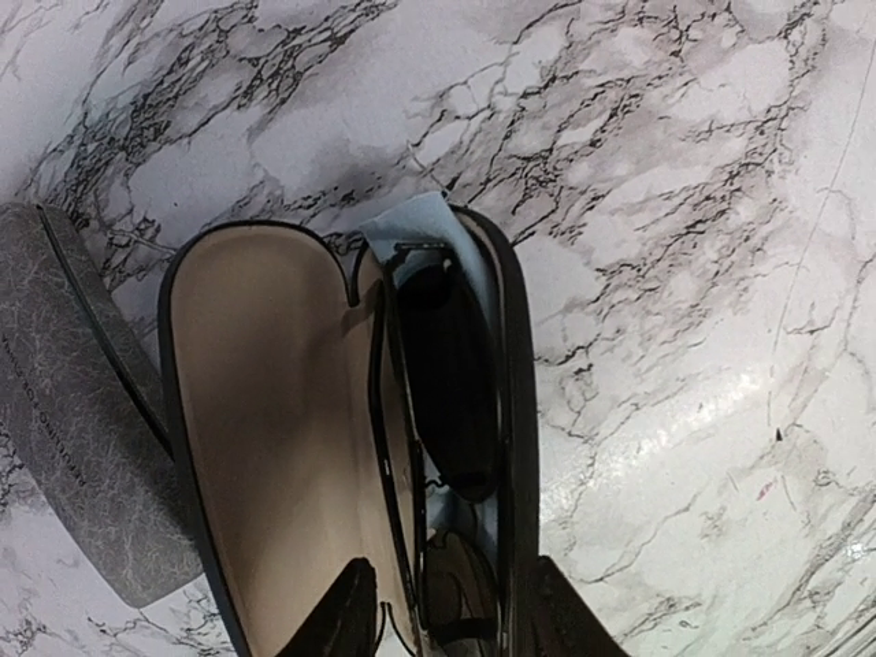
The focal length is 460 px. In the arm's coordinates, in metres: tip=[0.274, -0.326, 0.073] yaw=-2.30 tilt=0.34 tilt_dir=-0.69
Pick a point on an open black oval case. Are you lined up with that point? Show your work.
Open black oval case: pixel (275, 412)
Going straight down, the gripper lands at: (452, 521)
Error right in the picture ≈ -0.049 m
Error up in the picture ≈ 0.030 m
Picture right, in the arm's axes = (cos(yaw), sin(yaw)) = (cos(-2.30), sin(-2.30)) = (-0.666, -0.746)
Picture up, in the arm's axes = (-sin(yaw), cos(yaw)) = (0.746, -0.666)
Move = error right × picture right + error up × picture up = -0.049 × (-0.666, -0.746) + 0.030 × (0.746, -0.666) = (0.055, 0.017) m
Goal = tip + move = (0.274, -0.326) + (0.055, 0.017) = (0.329, -0.309) m
Length of the move = √(0.055² + 0.017²) = 0.058 m
Lined up (within 0.02 m)? 0.058 ≥ 0.02, so no
